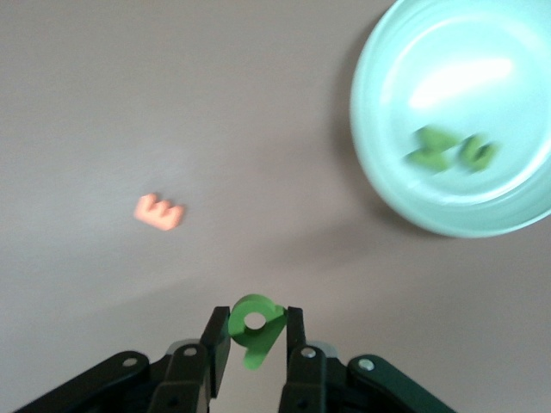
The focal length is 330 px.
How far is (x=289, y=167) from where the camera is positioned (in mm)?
274

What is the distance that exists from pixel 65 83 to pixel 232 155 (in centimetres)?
14.2

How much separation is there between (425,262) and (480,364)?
11.3 cm

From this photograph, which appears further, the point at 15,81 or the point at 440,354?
the point at 440,354

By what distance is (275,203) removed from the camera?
278 mm

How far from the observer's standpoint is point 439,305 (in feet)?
0.97

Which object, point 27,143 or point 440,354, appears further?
point 440,354

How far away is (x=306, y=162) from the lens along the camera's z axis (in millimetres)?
274

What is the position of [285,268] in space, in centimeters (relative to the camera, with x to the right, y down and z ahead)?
(0.6, 5.0, 28.7)

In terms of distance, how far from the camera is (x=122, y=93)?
0.26 m

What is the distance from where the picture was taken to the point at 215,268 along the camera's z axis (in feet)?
0.94

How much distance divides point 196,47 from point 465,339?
1.116ft

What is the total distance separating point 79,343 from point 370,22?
36.5 cm

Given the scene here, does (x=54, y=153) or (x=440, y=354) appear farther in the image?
(x=440, y=354)

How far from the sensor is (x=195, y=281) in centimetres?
28.7

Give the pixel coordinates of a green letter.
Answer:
[254, 327]

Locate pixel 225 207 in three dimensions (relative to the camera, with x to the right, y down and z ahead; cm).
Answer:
(-4.4, -0.2, 27.8)

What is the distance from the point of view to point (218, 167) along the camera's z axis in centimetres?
27.3
